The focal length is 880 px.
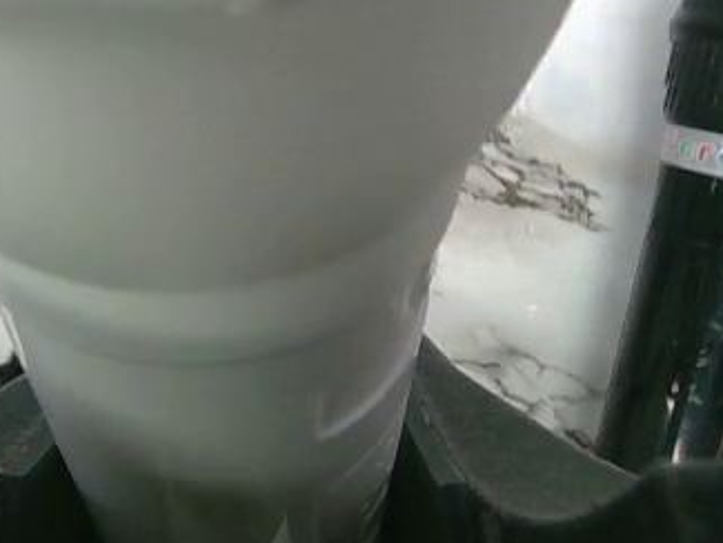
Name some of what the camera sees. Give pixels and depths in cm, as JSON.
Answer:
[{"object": "white microphone", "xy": [221, 107], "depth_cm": 5.2}]

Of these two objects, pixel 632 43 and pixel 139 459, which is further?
pixel 632 43

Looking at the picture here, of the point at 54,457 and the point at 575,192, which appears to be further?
the point at 575,192

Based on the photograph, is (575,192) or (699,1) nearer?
(699,1)

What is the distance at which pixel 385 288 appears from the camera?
0.074 metres

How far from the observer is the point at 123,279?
0.209ft

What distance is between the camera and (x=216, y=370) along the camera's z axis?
73 millimetres

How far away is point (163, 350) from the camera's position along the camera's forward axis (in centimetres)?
7.0

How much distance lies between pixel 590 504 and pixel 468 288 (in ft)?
0.652

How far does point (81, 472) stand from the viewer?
86 millimetres

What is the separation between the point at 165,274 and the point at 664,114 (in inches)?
7.53

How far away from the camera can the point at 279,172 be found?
0.189 feet

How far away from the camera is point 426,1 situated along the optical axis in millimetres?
51

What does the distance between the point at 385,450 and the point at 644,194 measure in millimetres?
176

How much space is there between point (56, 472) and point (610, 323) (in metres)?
0.199

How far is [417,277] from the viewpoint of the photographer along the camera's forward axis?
7.7 cm

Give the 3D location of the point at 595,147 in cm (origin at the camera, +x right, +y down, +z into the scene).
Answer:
(6.5, -3.5, 25.0)

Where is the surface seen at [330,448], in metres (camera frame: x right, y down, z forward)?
(-0.003, 0.017, 0.087)
